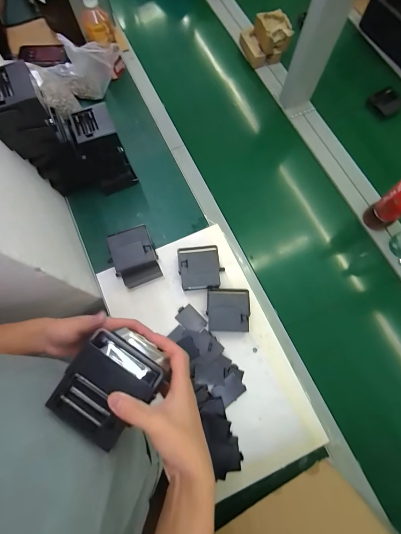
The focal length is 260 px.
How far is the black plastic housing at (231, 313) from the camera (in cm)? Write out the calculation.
Edges: (228, 289), (228, 332)
Real span ≈ 9.6 cm
Span in pixels = 332 − 289 = 43 px
Depth = focal length × real span ÷ span in pixels = 260 × 9.6 ÷ 43 = 58.0 cm
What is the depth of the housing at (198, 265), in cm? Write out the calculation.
Edges: (178, 269), (224, 269)
Real span ≈ 10.4 cm
Span in pixels = 224 − 178 = 46 px
Depth = focal length × real span ÷ span in pixels = 260 × 10.4 ÷ 46 = 58.8 cm
